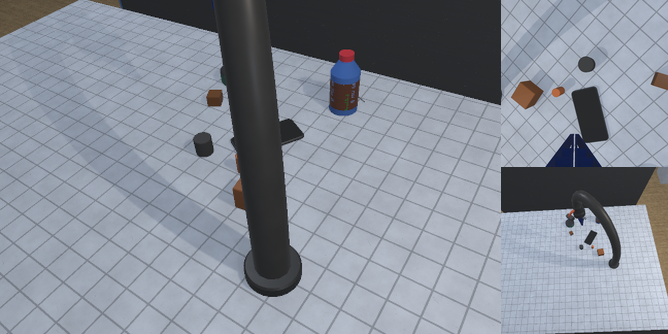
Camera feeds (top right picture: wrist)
From the lens, the cube at [527, 94] is about 0.388 m away.
Out of the cylinder at [586, 64] and point [526, 34], closest to the camera is the cylinder at [586, 64].
The distance between the lens and the phone at [590, 115] is 0.408 m.
The image puts the block at [661, 80] at a depth of 0.351 m.
The depth at point [646, 8] is 0.366 m.
In camera coordinates, point [548, 89] has a depth of 0.431 m.
The estimated distance from point [646, 8] to the phone at [590, 115] is 0.290 m.
Point [600, 63] appears at a camera distance of 0.398 m.
